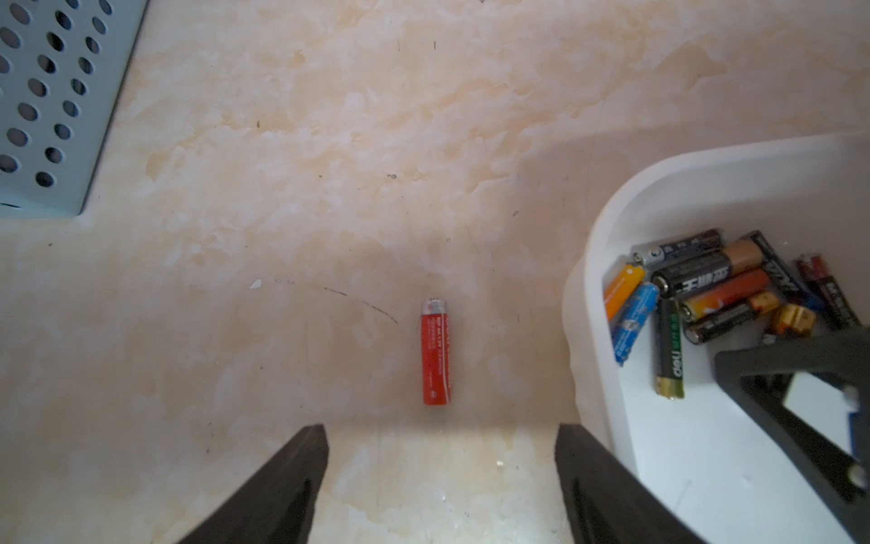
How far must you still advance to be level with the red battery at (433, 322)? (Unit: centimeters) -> 6 cm
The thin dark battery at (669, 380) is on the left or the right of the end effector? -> right
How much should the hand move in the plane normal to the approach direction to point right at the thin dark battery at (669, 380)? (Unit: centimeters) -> right: 11 cm and down: 2 cm
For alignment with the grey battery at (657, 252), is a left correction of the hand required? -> nope
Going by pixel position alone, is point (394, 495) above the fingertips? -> nope
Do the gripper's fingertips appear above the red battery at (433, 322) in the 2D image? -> nope
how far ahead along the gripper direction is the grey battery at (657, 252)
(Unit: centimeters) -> 8 cm
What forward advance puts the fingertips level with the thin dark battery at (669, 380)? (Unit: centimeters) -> 4 cm
